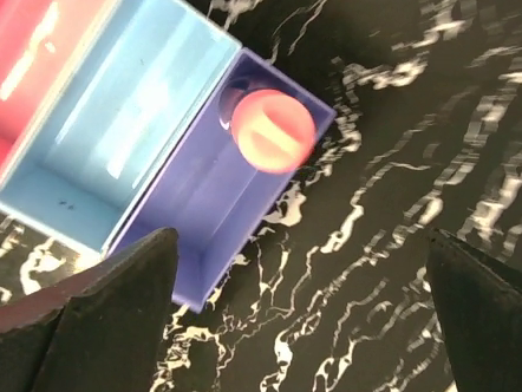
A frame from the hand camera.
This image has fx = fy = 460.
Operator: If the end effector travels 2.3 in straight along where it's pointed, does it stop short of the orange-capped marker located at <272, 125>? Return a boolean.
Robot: true
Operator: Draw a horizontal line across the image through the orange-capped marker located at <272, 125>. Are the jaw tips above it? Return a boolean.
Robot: false
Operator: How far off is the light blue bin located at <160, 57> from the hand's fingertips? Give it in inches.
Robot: 9.6 in
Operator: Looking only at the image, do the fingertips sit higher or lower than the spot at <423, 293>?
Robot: higher
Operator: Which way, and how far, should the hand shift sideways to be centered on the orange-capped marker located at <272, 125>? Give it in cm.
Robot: left: 1.4 cm
